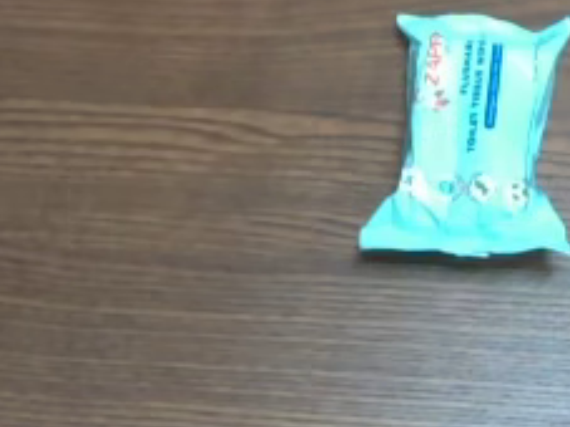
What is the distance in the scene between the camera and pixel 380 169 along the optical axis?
373 millimetres

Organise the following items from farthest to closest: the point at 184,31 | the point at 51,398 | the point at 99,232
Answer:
the point at 184,31
the point at 99,232
the point at 51,398

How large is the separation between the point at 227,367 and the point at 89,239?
87 mm

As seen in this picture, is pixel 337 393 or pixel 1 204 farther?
pixel 1 204

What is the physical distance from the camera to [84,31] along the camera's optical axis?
0.429m

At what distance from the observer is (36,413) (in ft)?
1.179

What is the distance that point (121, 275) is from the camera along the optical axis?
37.6 cm

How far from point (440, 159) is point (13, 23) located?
9.01 inches

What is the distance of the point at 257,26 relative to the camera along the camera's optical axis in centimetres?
41.5

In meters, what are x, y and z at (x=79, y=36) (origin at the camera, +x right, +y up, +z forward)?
(-0.097, 0.087, 0.428)

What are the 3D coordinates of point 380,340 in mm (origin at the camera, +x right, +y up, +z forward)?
(41, -53, 344)

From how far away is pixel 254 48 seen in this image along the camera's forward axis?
40.9 centimetres

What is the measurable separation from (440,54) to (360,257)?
9.7 centimetres

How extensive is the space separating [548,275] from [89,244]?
0.201 m

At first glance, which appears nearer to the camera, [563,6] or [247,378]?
[247,378]

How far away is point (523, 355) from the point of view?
33.0 cm

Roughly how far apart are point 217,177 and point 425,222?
10.3 centimetres

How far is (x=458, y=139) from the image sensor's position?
34.2 centimetres

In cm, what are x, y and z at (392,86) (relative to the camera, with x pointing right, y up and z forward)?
(5.2, 6.1, 38.9)

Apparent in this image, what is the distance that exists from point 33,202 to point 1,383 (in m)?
0.080

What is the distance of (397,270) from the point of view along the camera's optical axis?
0.354 metres

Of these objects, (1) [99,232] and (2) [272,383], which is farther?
(1) [99,232]

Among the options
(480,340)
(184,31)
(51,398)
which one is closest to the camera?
(480,340)
